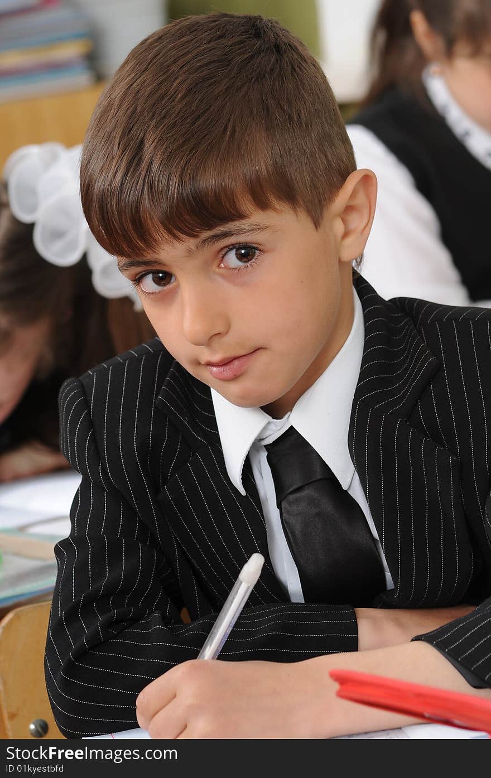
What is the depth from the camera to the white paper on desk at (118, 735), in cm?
105.5
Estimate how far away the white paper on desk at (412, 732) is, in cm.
98.4
